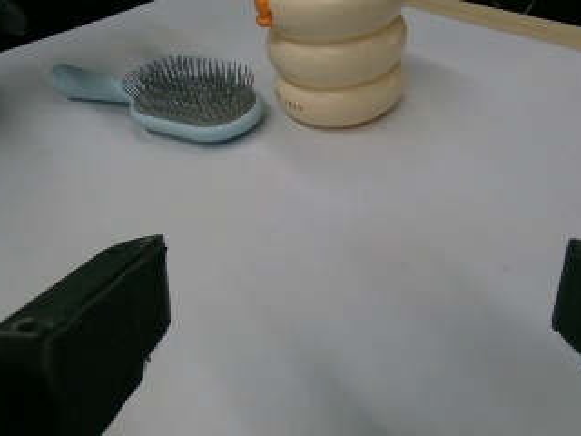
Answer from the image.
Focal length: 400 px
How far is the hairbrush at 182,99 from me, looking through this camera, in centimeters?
31.1 cm

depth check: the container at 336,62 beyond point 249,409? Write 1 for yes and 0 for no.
1

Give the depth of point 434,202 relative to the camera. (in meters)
0.233 m

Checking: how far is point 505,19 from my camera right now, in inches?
16.8 in

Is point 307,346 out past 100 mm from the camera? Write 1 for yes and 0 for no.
1

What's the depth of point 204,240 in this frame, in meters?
0.243 m

